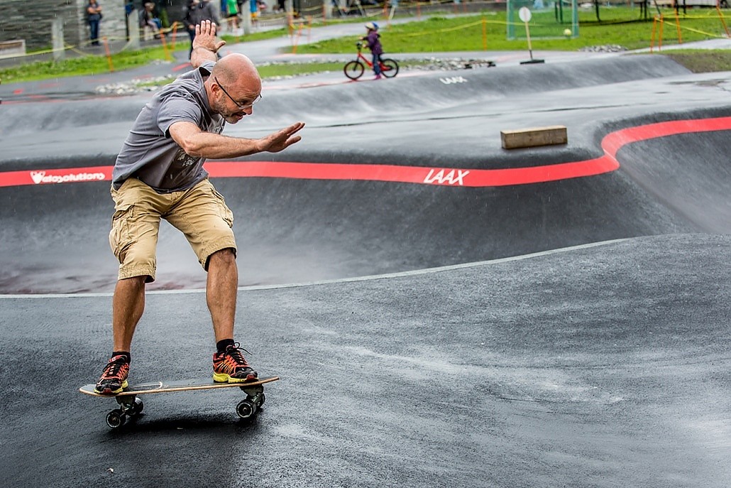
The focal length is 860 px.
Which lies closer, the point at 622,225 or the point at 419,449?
the point at 419,449

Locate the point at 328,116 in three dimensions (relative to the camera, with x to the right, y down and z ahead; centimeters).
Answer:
(-71, -248, 1675)

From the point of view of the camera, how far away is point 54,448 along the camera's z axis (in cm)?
452

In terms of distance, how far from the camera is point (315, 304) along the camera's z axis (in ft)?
23.6

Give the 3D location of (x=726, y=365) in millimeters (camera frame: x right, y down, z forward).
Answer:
(2283, 768, 5465)

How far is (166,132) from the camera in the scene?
4578 mm

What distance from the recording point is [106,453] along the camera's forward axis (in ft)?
14.3

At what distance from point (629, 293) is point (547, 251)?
151 centimetres

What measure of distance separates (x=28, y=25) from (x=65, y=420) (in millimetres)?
33127

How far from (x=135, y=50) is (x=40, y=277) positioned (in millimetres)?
22978

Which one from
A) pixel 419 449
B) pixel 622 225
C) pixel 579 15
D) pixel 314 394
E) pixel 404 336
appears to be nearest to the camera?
pixel 419 449

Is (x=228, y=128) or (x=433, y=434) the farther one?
(x=228, y=128)

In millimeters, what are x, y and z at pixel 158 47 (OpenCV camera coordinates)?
(-7784, -7397, 32500)

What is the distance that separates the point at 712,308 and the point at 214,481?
4219 mm

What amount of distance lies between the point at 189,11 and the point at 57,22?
585cm

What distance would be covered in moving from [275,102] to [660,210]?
8.93 meters

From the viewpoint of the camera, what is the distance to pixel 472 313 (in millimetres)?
6750

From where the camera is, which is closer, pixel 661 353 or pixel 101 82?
pixel 661 353

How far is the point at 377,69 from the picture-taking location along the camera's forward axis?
2159 cm

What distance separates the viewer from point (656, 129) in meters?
12.3

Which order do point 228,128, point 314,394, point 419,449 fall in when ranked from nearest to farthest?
point 419,449 → point 314,394 → point 228,128

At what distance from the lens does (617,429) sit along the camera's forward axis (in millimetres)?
4633

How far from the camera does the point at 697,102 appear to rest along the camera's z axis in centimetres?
1420
